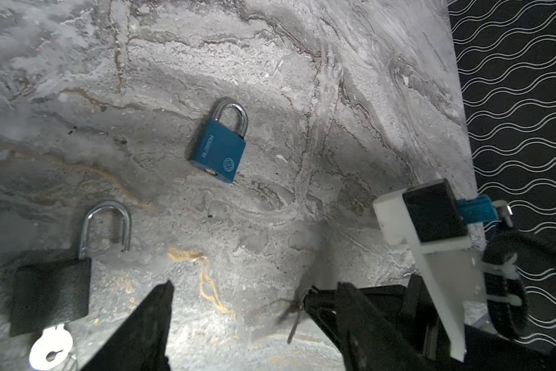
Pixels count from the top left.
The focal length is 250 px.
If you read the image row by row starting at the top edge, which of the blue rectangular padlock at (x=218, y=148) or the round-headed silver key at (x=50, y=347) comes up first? the blue rectangular padlock
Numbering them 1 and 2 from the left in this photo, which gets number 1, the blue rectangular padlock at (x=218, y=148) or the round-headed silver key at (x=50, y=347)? the round-headed silver key
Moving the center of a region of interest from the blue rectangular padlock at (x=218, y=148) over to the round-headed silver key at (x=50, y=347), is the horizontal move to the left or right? left
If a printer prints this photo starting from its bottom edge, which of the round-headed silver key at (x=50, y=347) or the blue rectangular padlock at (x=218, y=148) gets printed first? the round-headed silver key
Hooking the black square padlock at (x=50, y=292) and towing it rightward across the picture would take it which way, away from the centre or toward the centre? toward the centre
